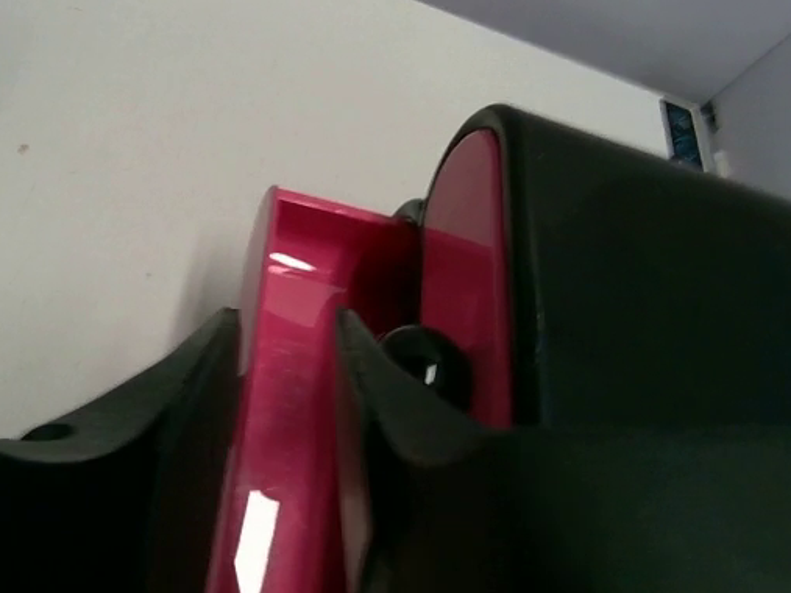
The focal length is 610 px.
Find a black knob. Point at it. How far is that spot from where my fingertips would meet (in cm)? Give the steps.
Where the fingertips would meet: pixel (285, 324), depth ≈ 14.9 cm
Black knob: pixel (412, 348), depth ≈ 16.6 cm
Ahead = object depth − fingertip depth = 16.6 − 14.9 = 1.7 cm
Right of the fingertips ≈ 3.4 cm
Down from the fingertips ≈ 0.9 cm
Distance = √(ahead² + right² + down²) = √(1.7² + 3.4² + 0.9²) = 3.9 cm
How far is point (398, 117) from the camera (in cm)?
43.0
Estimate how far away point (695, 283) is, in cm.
16.8
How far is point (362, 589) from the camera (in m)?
0.085
